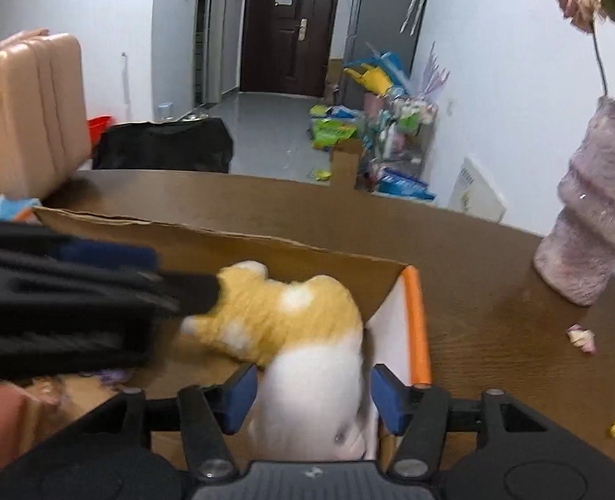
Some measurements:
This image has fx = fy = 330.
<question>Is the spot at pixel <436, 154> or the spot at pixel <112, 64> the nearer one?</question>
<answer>The spot at pixel <436, 154></answer>
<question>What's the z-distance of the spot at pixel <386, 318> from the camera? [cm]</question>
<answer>Approximately 20.0 cm</answer>
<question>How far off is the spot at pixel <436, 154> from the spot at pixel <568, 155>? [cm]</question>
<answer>Approximately 101.7 cm</answer>
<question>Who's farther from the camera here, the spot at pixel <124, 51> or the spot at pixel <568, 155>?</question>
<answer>The spot at pixel <124, 51></answer>
